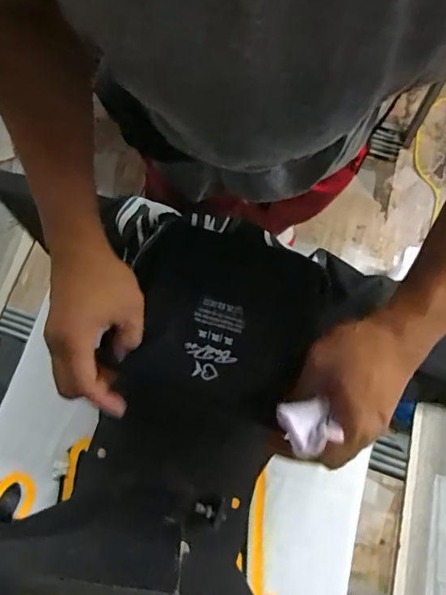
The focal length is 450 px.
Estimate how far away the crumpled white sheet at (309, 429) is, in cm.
34.4
